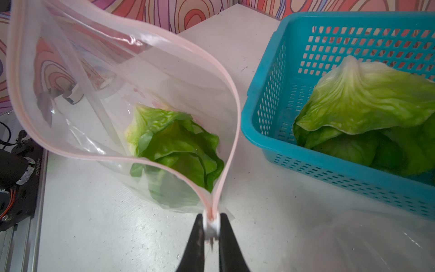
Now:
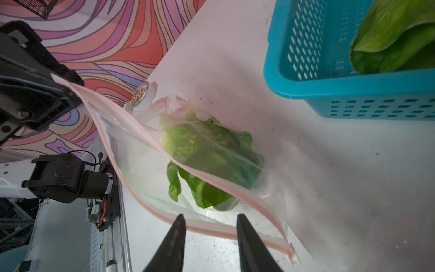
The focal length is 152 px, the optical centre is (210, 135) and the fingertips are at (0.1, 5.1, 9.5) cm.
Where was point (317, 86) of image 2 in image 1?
[271, 142]
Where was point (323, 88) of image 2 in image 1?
[273, 145]
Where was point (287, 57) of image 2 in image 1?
[257, 111]
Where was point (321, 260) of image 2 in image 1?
out of view
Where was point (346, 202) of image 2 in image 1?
[271, 229]
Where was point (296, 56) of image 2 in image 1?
[262, 112]
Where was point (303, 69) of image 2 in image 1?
[263, 122]
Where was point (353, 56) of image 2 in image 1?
[294, 126]
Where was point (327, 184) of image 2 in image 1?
[262, 213]
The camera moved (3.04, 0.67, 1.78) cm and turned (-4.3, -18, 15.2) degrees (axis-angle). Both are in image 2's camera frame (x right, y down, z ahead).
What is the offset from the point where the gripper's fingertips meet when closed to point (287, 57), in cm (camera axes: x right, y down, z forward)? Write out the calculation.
In image 1: (257, 111)
Lens distortion: small
Corrected for the turn = (257, 111) rotated by (4.3, 18, -15.2) degrees = (306, 74)
Disparity in x = 306 - 287 = 19 px
Pixels from centre = 306 - 210 = 96 px
Depth = (focal length × move right - pixels from centre × move ahead) / disparity = (152 × 3.04 - 96 × 1.78) / 19 = (462.08 - 170.88) / 19 = 291.2 / 19 = 15.3 cm
Right of the camera ≈ 7.8 cm
Down from the camera ≈ -7.4 cm
From the fingertips = (right, down, depth) - fingertips = (7.8, -7.4, 15.3) - (0.1, 5.1, 9.5) = (7.7, -12.5, 5.8) cm
If I closed now, would that point be between the fingertips? no
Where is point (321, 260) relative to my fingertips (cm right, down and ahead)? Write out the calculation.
In image 1: out of view, so can't triangulate
Estimated depth ≈ 15.0 cm
Right of the camera ≈ 11.0 cm
Down from the camera ≈ 11.5 cm
From the fingertips = (right, down, depth) - fingertips = (11.0, 11.5, 15.0) - (0.1, 5.1, 9.5) = (10.9, 6.4, 5.5) cm
If I closed now, would that point be between the fingertips? no
